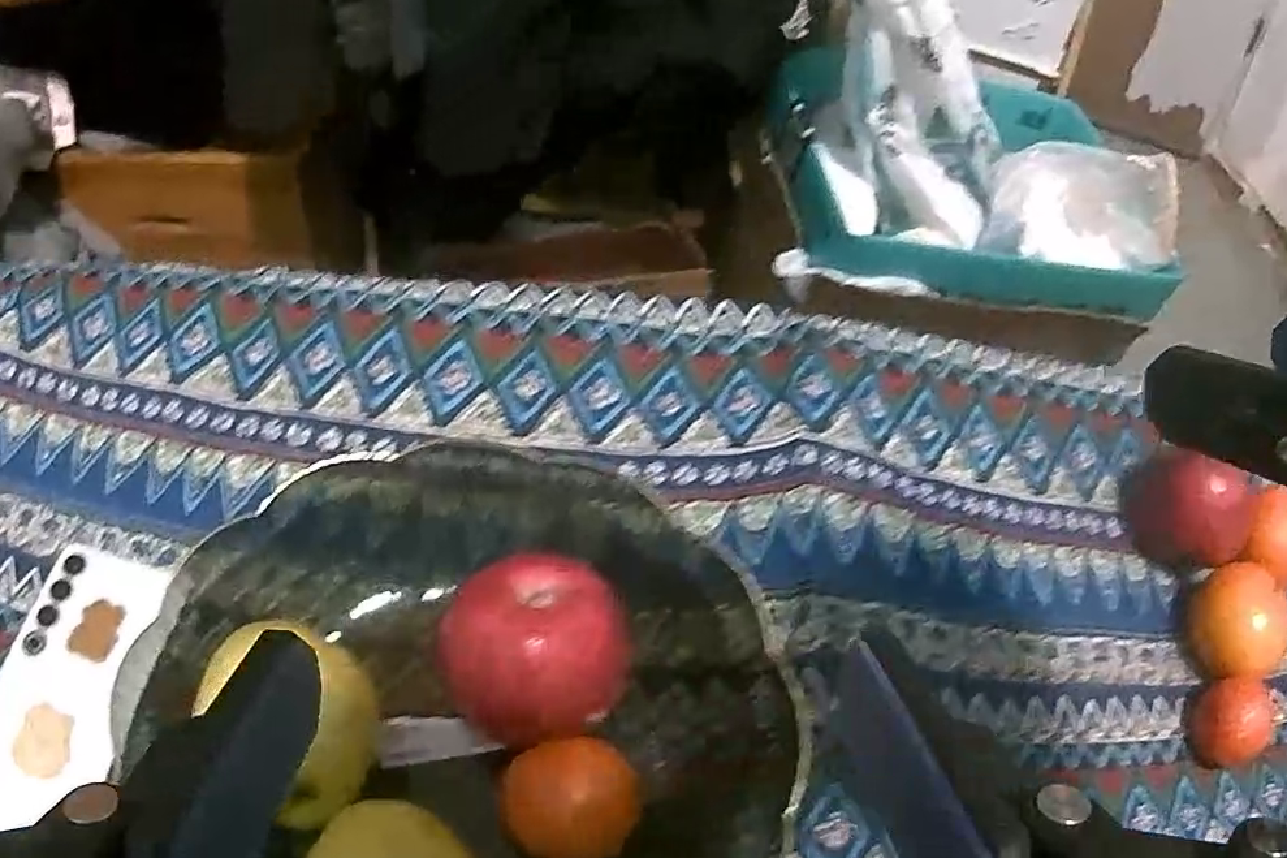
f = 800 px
- Thinking about their actual sizes, which is smaller, the smallest orange at column 569, row 796 or the red apple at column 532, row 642?
- the smallest orange
- If the red apple at column 532, row 642 had to go to where the smallest orange at column 569, row 796 is, what would the move be in the camera's left/right, up/down and forward/back directions? Use cm.
- 1.2 centimetres right / 4.8 centimetres down / 2.0 centimetres back
- The bowl at column 359, row 548 is fixed in place; which horizontal direction should the smallest orange at column 569, row 796 be shifted to reach it?
- left
